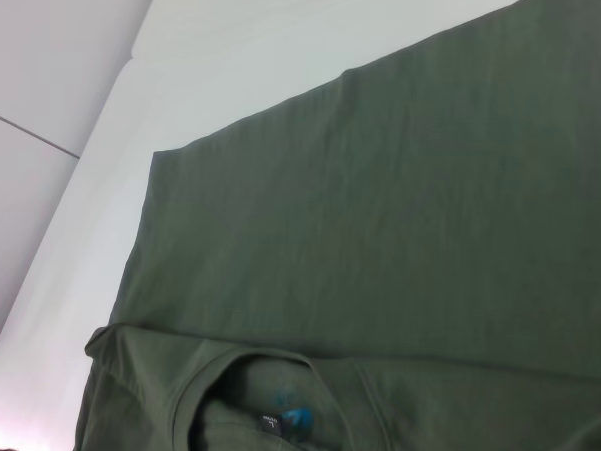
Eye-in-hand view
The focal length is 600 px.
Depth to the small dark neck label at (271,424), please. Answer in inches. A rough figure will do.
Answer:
Around 15 inches.
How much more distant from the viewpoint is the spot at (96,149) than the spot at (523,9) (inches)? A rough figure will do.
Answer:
Roughly 18 inches.
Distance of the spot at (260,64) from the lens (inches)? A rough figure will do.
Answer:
23 inches or so.
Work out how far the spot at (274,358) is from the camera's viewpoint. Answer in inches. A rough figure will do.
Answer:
Approximately 16 inches.
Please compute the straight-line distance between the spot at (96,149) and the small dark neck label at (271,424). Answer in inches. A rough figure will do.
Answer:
I'd say 22 inches.
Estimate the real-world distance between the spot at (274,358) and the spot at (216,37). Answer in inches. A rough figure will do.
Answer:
Roughly 16 inches in a straight line.
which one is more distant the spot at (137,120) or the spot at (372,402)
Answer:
The spot at (137,120) is farther.
